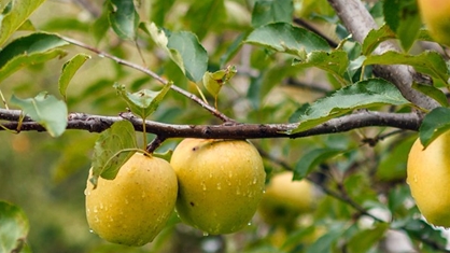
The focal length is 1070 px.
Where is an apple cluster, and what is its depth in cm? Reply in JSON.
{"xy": [182, 186], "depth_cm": 90.6}
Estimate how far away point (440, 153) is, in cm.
79.1
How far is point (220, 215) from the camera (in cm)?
89.8
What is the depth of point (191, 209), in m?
0.909
